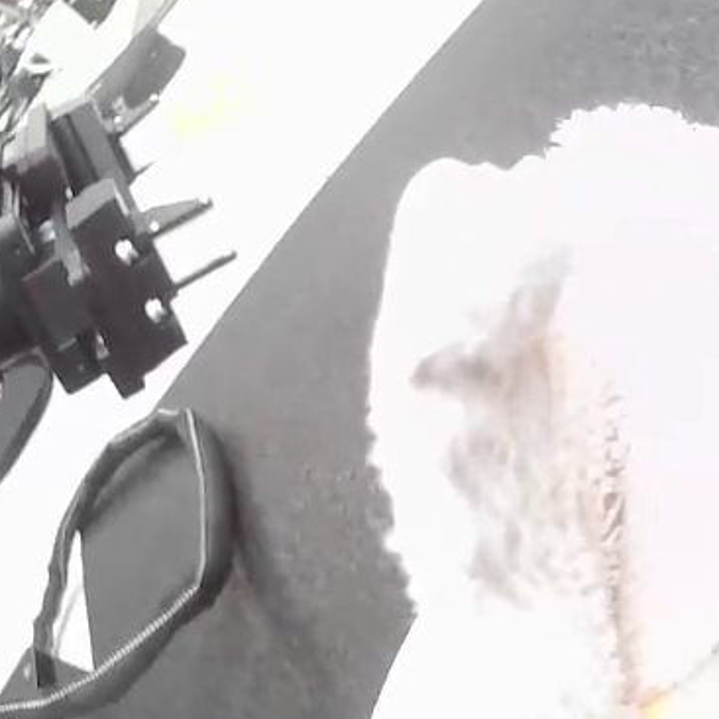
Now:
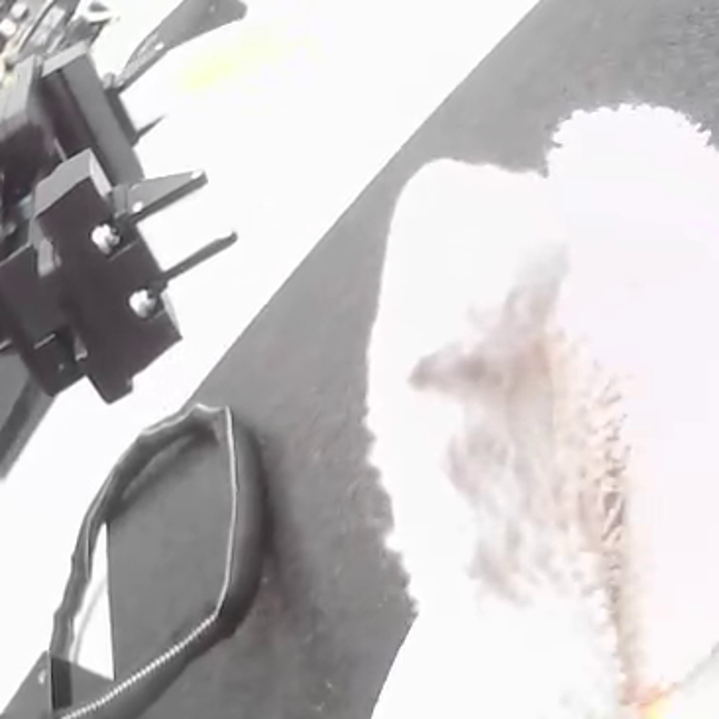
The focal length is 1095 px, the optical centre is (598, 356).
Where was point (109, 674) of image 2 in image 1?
[88, 667]
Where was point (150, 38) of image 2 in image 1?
[93, 87]
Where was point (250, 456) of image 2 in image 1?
[214, 452]
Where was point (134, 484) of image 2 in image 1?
[105, 491]
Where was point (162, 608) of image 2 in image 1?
[137, 599]
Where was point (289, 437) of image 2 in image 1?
[247, 431]
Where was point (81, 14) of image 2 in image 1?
[23, 67]
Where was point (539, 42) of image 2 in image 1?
[457, 64]
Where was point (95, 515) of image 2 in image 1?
[69, 524]
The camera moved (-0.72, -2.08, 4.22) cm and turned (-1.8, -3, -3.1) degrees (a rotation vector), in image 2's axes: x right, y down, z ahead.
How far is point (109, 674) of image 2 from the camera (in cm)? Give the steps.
Match in image 1: (88, 667)
Lens distortion: too large to triangulate
Depth by eye ~ 44.3 cm
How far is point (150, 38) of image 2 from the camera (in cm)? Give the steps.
Match in image 1: (93, 87)
Lens distortion: too large to triangulate
Depth by eye ~ 92.8 cm
